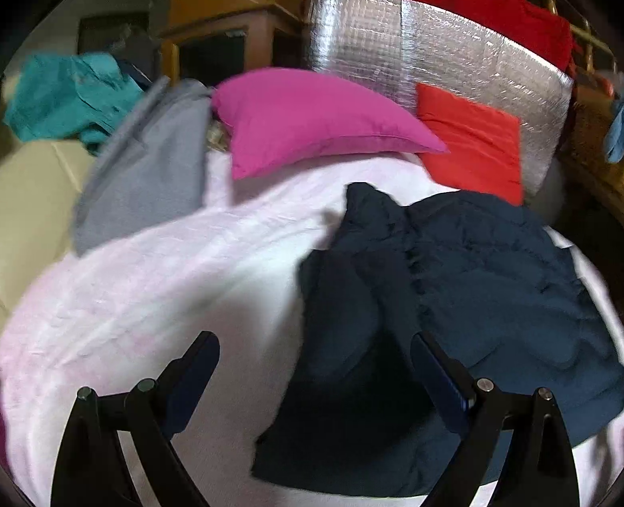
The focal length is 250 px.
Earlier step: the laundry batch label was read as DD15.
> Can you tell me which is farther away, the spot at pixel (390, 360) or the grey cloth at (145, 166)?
The grey cloth at (145, 166)
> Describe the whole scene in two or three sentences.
A dark navy garment or cloth lies spread on a white cover, with two black gripper jaws reaching in from the bottom of the view. Behind it are a magenta pillow, an orange-red cushion and a shiny silver quilted surface. Grey and teal fabrics are piled on the left beside a cream-coloured padded surface.
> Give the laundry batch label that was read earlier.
DD15
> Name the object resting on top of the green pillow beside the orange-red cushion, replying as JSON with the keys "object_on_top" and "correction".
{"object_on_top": null, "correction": "The pillow beside the orange-red cushion is magenta, not green, and nothing is resting on top of it."}
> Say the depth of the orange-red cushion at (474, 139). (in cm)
55.3 centimeters
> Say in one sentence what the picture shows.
Black gripper jaws are in front of a dark navy piece of fabric on a white cover, with colourful cushions and other fabrics behind it.
